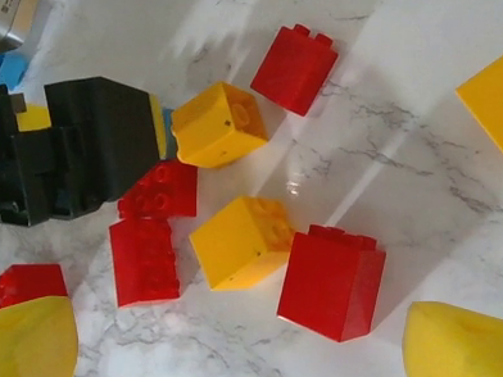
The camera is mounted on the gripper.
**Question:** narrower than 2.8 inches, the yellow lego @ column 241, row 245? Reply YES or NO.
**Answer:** YES

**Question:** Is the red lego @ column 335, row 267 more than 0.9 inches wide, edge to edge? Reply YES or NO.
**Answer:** YES

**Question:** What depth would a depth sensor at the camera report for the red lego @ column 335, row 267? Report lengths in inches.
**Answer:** I'd estimate 8.3 inches.

